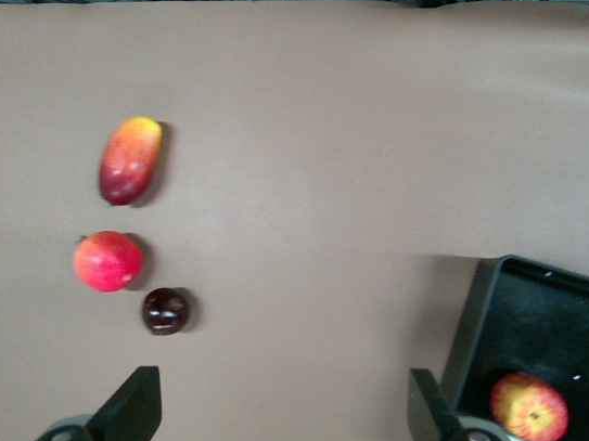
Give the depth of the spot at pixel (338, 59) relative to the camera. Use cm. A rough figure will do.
Depth: 54 centimetres.
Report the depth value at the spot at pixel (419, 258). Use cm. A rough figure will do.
52 centimetres or so.
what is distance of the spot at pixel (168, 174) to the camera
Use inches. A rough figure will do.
Roughly 23 inches from the viewpoint.
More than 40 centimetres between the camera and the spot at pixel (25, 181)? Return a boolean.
true
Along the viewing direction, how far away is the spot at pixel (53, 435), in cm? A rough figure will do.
10 centimetres.
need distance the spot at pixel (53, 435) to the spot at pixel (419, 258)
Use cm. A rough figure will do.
They're about 47 centimetres apart.
